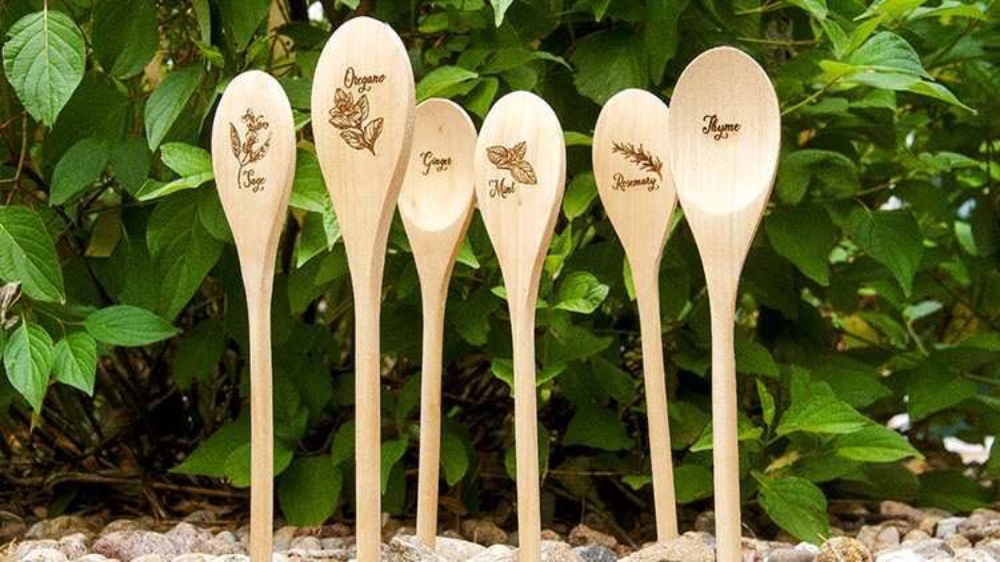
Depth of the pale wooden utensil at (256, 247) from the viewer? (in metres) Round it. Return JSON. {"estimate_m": 0.77}
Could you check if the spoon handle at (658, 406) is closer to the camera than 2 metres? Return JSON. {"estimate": true}
